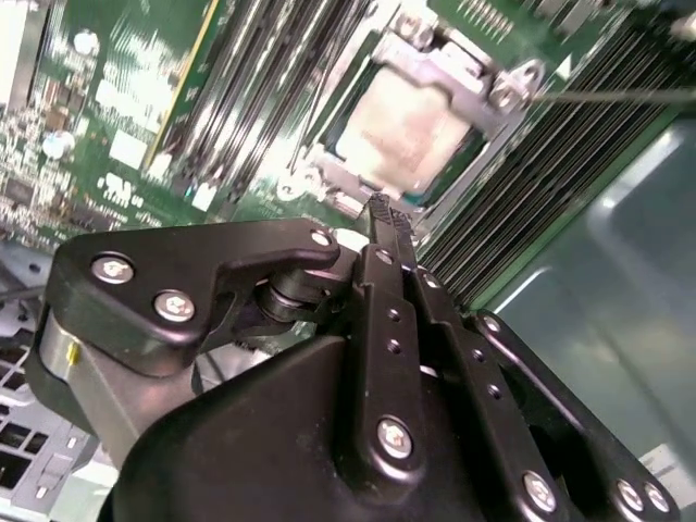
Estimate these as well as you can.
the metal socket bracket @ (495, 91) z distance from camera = 16.6 centimeters
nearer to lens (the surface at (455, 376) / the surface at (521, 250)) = The surface at (455, 376)
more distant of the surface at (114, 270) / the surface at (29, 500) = The surface at (29, 500)
